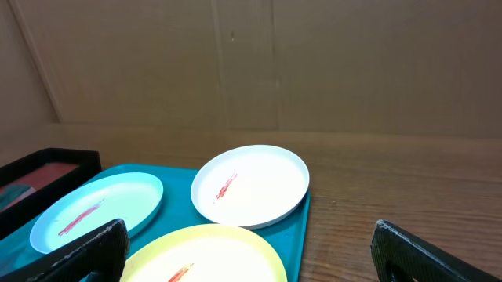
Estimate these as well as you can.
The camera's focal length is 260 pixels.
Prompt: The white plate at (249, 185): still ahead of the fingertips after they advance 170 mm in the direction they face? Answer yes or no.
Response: Yes

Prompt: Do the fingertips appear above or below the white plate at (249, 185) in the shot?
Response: Below

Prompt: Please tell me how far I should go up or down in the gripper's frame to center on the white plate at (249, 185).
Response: 173 mm down

